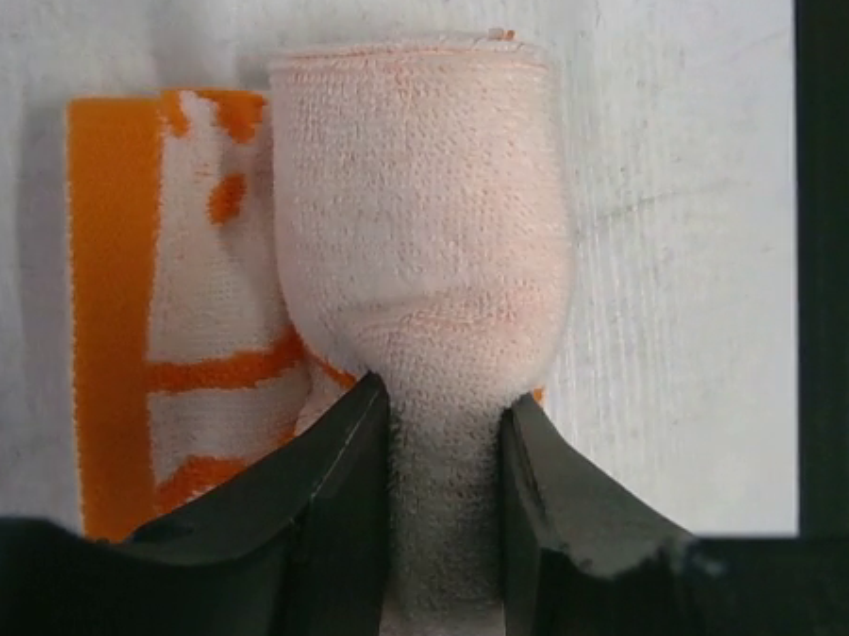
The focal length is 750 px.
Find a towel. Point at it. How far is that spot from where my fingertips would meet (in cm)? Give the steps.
Where the fingertips would meet: pixel (444, 396), depth ~ 14.9 cm
Towel: pixel (387, 240), depth ~ 12.6 cm
Forward = object depth - fingertip depth = 12.6 - 14.9 = -2.3 cm
Right of the fingertips ~ -0.9 cm
Down from the fingertips ~ -2.9 cm
Distance = sqrt(forward**2 + right**2 + down**2) = sqrt((-2.3)**2 + (-0.9)**2 + (-2.9)**2) = 3.8 cm
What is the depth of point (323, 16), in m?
0.158
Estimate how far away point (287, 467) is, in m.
0.096
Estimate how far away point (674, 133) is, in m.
0.225
